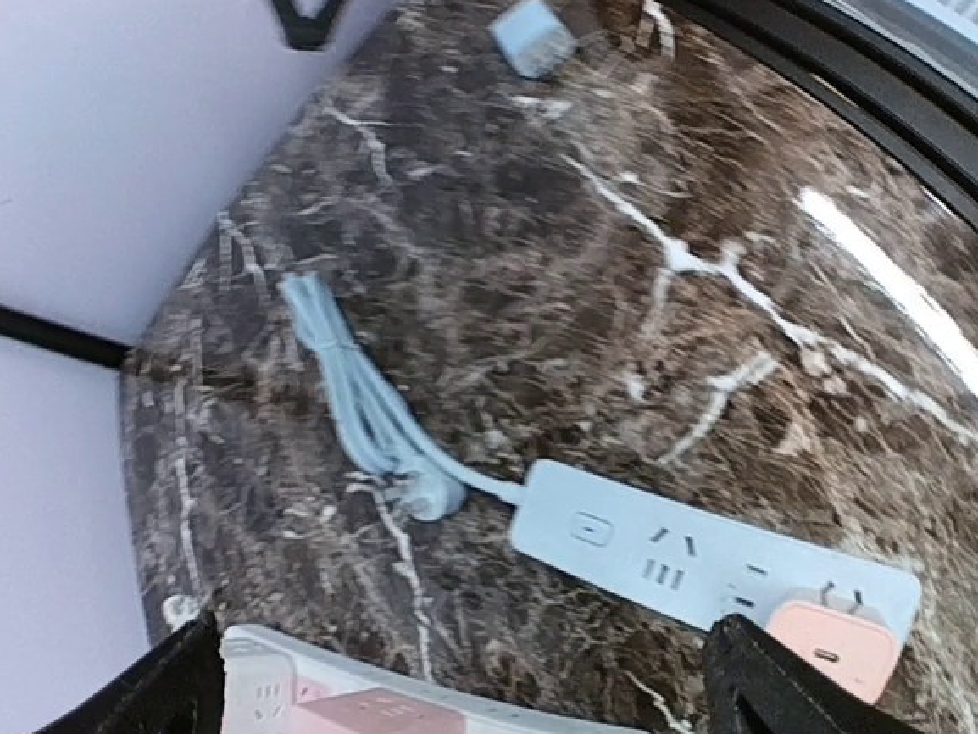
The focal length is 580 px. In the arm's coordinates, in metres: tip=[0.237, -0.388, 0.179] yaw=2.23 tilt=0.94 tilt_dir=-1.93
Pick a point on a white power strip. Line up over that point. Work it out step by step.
White power strip: at (699, 567)
Going straight down, the gripper lands at: (684, 589)
Offset right in the image ≈ 0.005 m
Offset up in the image ≈ 0.009 m
Image right, in the arm's axes = (cos(yaw), sin(yaw)) = (cos(2.23), sin(2.23)) = (-0.612, 0.790)
Image up, in the arm's axes = (-sin(yaw), cos(yaw)) = (-0.790, -0.612)
Move = offset right · image right + offset up · image up = 0.005 · (-0.612, 0.790) + 0.009 · (-0.790, -0.612) = (-0.010, -0.002) m
Goal = tip + move = (0.237, -0.388) + (-0.010, -0.002) = (0.227, -0.390) m
Length of the move = √((-0.010)² + (-0.002)²) = 0.010 m
Lined up before moving (within 0.02 m)? 0.010 < 0.02, so yes
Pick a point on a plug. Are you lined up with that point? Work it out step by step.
Plug: at (841, 638)
Going straight down, the gripper lands at: (684, 589)
Offset right in the image ≈ 0.060 m
Offset up in the image ≈ -0.016 m
Image right, in the arm's axes = (cos(yaw), sin(yaw)) = (cos(2.23), sin(2.23)) = (-0.612, 0.790)
Image up, in the arm's axes = (-sin(yaw), cos(yaw)) = (-0.790, -0.612)
Move = offset right · image right + offset up · image up = 0.060 · (-0.612, 0.790) + (-0.016) · (-0.790, -0.612) = (-0.024, 0.057) m
Goal = tip + move = (0.237, -0.388) + (-0.024, 0.057) = (0.213, -0.331) m
Length of the move = √((-0.024)² + 0.057²) = 0.062 m
Lined up (within 0.02 m)? 0.062 ≥ 0.02, so no
